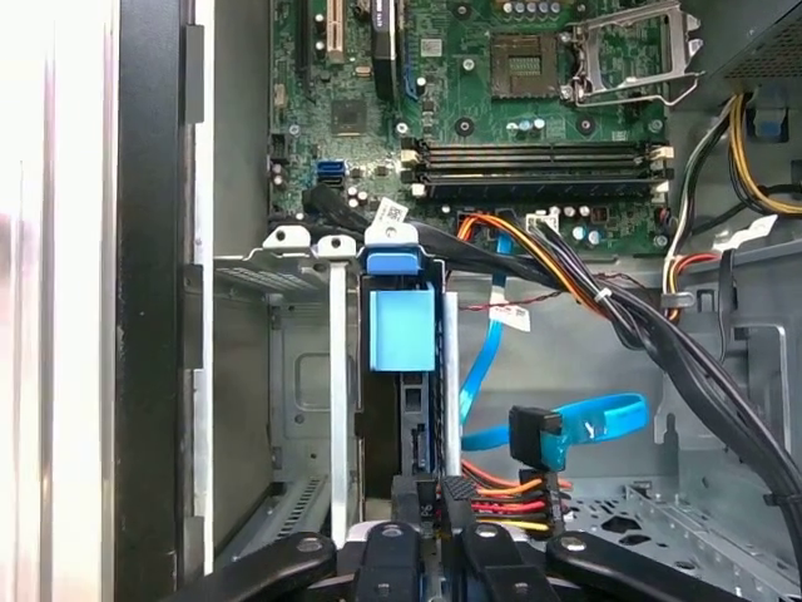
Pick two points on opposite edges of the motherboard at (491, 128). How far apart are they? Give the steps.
True size ≈ 24.2 cm
Edge pixels: (271, 128), (664, 128)
Apparent size = 664 − 271 = 393 px
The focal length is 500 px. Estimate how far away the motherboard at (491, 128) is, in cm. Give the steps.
Distance = focal length × true size / apparent size = 500 × 24.2 / 393 = 30.8 cm
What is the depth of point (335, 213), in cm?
24.7
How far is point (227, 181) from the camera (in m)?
0.23
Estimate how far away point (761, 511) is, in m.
0.23
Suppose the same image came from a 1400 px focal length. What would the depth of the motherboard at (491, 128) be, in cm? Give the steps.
Distance = focal length × true size / apparent size = 1400 × 24.2 / 393 = 86.2 cm
